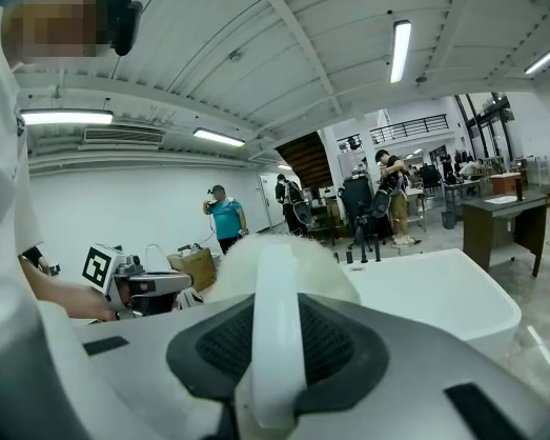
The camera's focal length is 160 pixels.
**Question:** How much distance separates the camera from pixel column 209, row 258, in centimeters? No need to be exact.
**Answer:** 265 centimeters

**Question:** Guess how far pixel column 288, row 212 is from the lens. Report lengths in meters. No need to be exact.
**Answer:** 2.91 meters

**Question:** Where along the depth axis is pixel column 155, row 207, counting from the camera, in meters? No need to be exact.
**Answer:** 2.65 meters

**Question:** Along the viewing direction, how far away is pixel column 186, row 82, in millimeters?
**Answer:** 1461 millimeters

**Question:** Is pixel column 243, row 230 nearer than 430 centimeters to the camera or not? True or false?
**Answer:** True

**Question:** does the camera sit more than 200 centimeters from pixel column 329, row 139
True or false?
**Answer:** True

